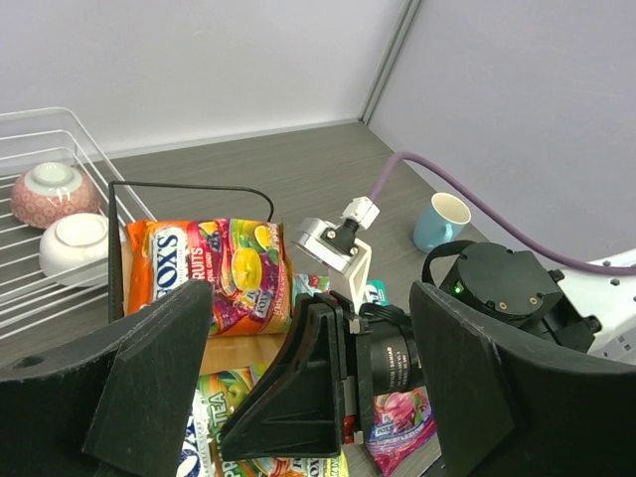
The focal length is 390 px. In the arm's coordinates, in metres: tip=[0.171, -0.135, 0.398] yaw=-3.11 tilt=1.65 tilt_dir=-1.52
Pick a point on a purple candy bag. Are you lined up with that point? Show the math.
Purple candy bag: pixel (398, 428)
Going straight down, the gripper lands at: (249, 426)
Gap right in the picture: about 0.211 m
Gap up in the picture: about 0.078 m
Picture right, in the arm's axes = (cos(yaw), sin(yaw)) = (cos(-3.11), sin(-3.11)) = (-1.000, -0.032)
Picture up, in the arm's axes = (-sin(yaw), cos(yaw)) = (0.032, -1.000)
Move = gap right * picture right + gap up * picture up = 0.211 * (-1.000, -0.032) + 0.078 * (0.032, -1.000) = (-0.209, -0.085) m
New position = tip + move = (0.171, -0.135) + (-0.209, -0.085) = (-0.038, -0.220) m
Distance to move = sqrt((-0.209)^2 + (-0.085)^2) = 0.226 m
Lined up (within 0.02 m)? 0.226 >= 0.02, so no
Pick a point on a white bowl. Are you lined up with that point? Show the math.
White bowl: pixel (74, 243)
Going straight down, the gripper lands at: (249, 426)
Gap right in the picture: about -0.224 m
Gap up in the picture: about 0.244 m
Picture right, in the arm's axes = (cos(yaw), sin(yaw)) = (cos(-3.11), sin(-3.11)) = (-1.000, -0.032)
Picture up, in the arm's axes = (-sin(yaw), cos(yaw)) = (0.032, -1.000)
Move = gap right * picture right + gap up * picture up = -0.224 * (-1.000, -0.032) + 0.244 * (0.032, -1.000) = (0.232, -0.237) m
New position = tip + move = (0.171, -0.135) + (0.232, -0.237) = (0.403, -0.372) m
Distance to move = sqrt(0.232^2 + (-0.237)^2) = 0.332 m
Lined up (within 0.02 m)? 0.332 >= 0.02, so no
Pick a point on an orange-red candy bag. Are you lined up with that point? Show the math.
Orange-red candy bag: pixel (214, 272)
Going straight down, the gripper lands at: (249, 426)
Gap right in the picture: about -0.045 m
Gap up in the picture: about 0.139 m
Picture right, in the arm's axes = (cos(yaw), sin(yaw)) = (cos(-3.11), sin(-3.11)) = (-1.000, -0.032)
Picture up, in the arm's axes = (-sin(yaw), cos(yaw)) = (0.032, -1.000)
Move = gap right * picture right + gap up * picture up = -0.045 * (-1.000, -0.032) + 0.139 * (0.032, -1.000) = (0.049, -0.138) m
New position = tip + move = (0.171, -0.135) + (0.049, -0.138) = (0.220, -0.273) m
Distance to move = sqrt(0.049^2 + (-0.138)^2) = 0.146 m
Lined up (within 0.02 m)? 0.146 >= 0.02, so no
